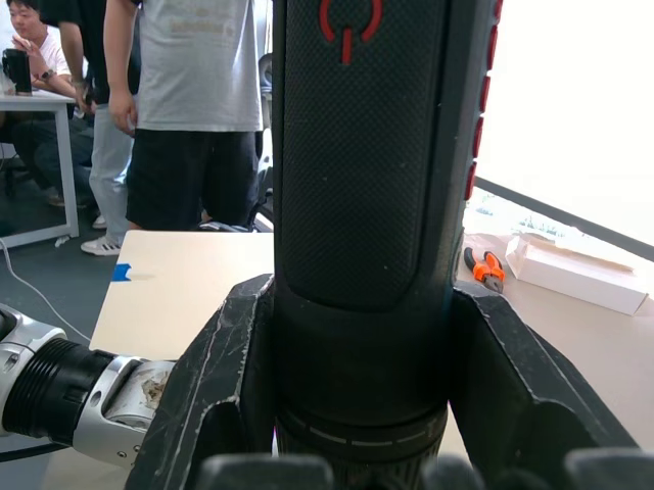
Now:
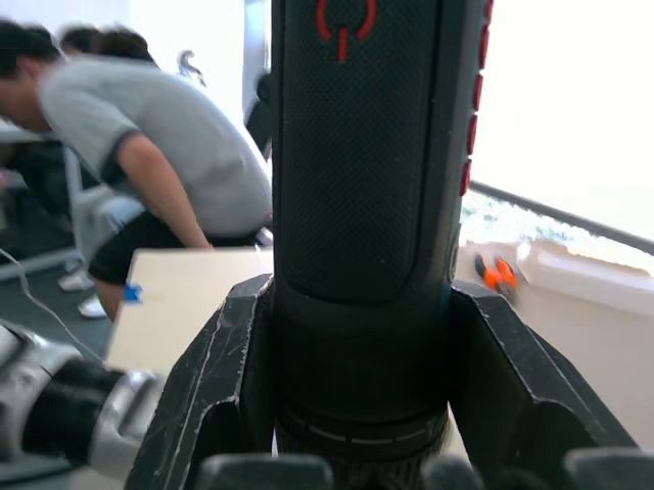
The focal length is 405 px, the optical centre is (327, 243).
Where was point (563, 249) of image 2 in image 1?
[551, 244]
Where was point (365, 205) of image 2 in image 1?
moved
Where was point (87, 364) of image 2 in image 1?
[71, 344]
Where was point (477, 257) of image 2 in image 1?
[467, 250]
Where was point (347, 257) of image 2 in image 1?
moved
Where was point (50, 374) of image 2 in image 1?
[34, 353]
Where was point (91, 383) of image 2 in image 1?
[75, 363]
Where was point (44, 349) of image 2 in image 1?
[28, 328]
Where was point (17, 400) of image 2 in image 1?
[2, 379]
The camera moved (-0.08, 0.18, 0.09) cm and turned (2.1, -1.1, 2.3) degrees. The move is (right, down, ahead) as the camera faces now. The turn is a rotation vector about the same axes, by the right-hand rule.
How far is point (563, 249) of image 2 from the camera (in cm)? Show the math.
In image 1: (551, 244)
Lens distortion: small
Without the rotation = (551, 244) rotated by (-2.1, 1.1, -2.3) degrees = (562, 250)
Shift in x = 562 - 563 = -1 px, too small to triangulate
Depth by eye ~ 64.5 cm
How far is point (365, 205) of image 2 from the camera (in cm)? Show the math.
In image 1: it moved, so can't triangulate
Depth by eye ~ 6.2 cm
